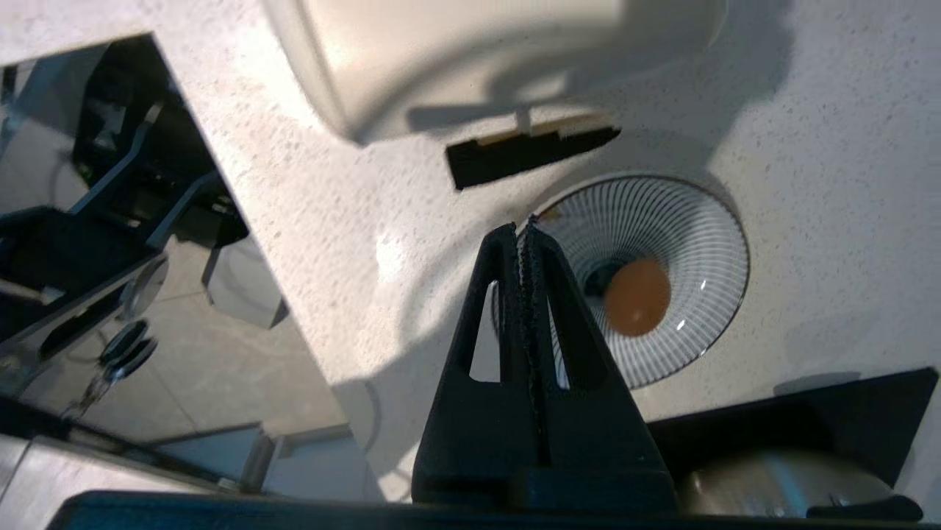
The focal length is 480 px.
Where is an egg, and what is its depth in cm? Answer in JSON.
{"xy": [638, 288], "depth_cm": 31.9}
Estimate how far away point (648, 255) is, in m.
0.338
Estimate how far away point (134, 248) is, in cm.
73.5
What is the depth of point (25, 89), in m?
0.851
